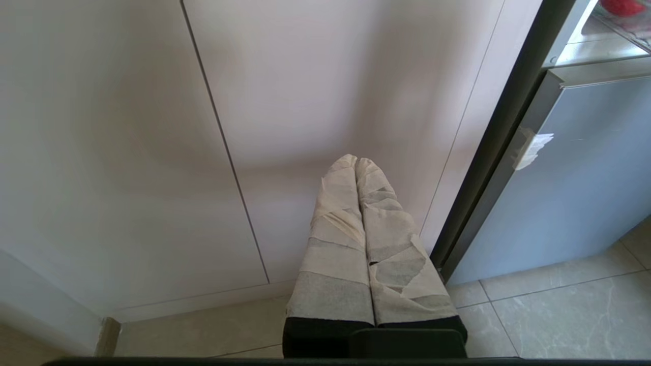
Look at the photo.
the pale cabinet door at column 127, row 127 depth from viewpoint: 20.2 inches.
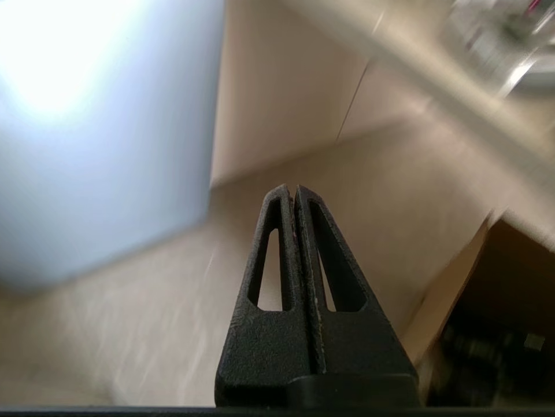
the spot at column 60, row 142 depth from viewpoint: 29.3 inches.
